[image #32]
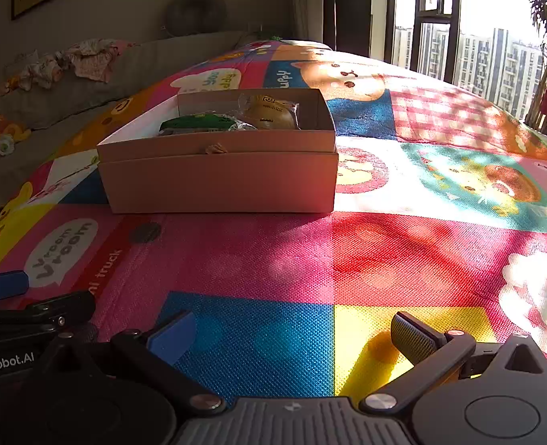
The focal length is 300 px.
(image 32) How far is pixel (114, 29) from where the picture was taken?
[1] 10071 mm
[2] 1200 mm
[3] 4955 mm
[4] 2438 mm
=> [2] 1200 mm
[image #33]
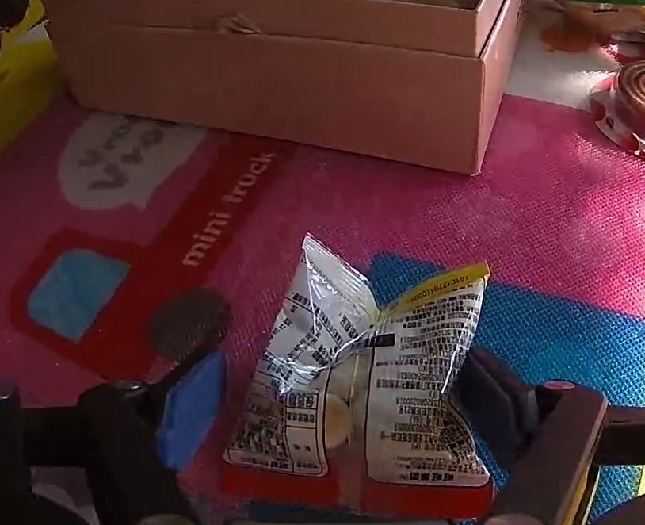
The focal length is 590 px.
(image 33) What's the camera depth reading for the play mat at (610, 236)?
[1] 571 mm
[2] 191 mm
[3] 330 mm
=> [2] 191 mm
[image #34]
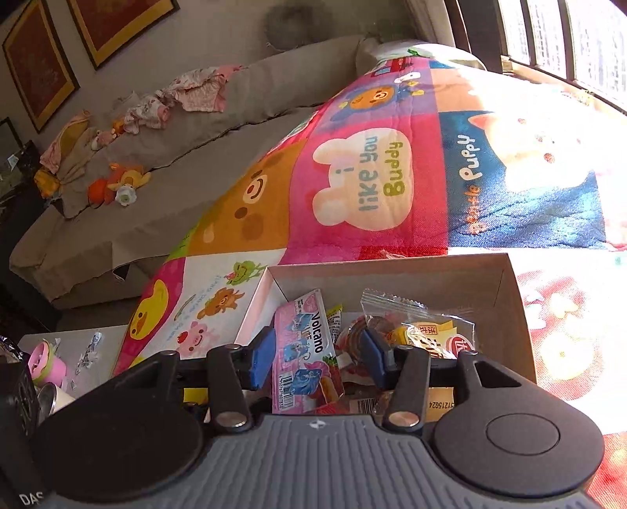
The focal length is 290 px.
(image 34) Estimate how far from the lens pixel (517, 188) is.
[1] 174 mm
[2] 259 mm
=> [2] 259 mm
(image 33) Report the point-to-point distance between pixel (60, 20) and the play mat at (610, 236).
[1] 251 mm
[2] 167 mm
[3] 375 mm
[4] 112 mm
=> [1] 251 mm
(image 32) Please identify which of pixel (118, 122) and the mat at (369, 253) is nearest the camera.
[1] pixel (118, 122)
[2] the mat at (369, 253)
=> [2] the mat at (369, 253)
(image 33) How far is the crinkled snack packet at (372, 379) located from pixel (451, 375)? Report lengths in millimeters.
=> 17 mm.
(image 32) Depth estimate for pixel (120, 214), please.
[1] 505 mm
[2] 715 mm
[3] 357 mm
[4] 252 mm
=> [4] 252 mm
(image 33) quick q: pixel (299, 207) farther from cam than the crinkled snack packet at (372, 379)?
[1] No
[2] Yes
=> [2] Yes
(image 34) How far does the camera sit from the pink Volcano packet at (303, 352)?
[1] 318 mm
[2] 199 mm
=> [2] 199 mm
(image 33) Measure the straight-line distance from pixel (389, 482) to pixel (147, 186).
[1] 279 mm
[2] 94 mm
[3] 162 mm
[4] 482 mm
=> [3] 162 mm
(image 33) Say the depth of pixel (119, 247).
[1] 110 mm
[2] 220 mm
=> [2] 220 mm
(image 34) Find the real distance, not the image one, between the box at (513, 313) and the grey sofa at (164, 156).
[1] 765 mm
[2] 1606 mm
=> [2] 1606 mm
